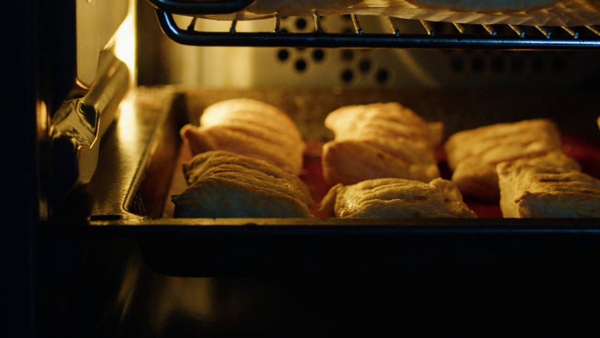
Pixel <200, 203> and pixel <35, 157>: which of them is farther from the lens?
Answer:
Pixel <200, 203>, by depth.
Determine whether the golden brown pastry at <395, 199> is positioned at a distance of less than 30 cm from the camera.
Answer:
no
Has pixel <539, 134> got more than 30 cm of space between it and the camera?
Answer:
yes
